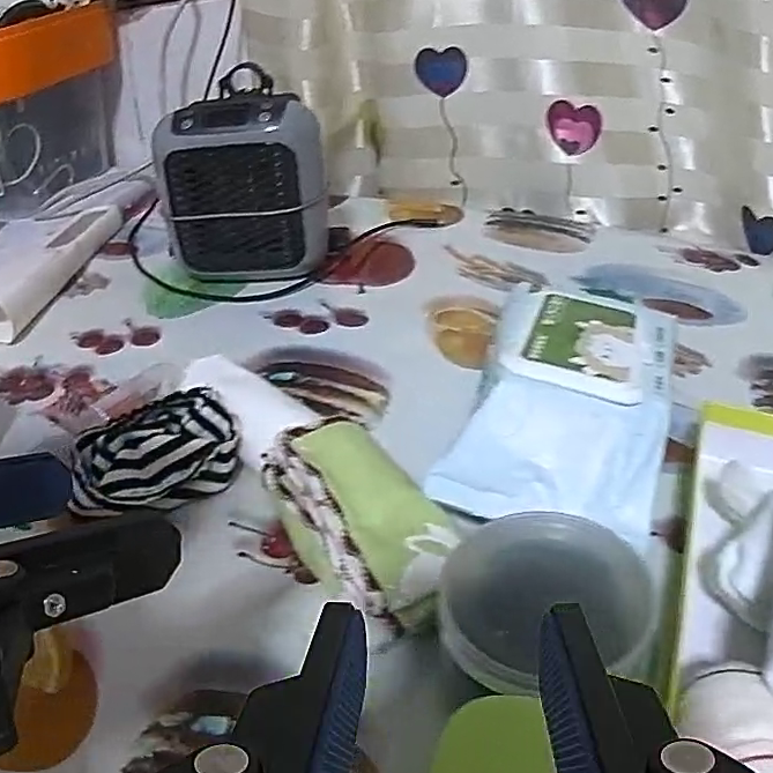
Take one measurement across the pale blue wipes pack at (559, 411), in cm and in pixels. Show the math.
Physical size ≈ 8.0 cm
Edges: (478, 395), (666, 433)
Size in the image = √((666 - 478)² + (433 - 395)²) = 192 px
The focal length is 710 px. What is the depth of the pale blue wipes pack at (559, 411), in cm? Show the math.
Depth = focal length · physical size / size in the image = 710 · 8.0 / 192 = 29.6 cm
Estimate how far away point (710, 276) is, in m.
0.533
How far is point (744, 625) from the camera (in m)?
0.273
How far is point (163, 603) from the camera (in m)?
0.283
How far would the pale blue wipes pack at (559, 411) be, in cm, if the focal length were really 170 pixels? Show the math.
Depth = focal length · physical size / size in the image = 170 · 8.0 / 192 = 7.1 cm
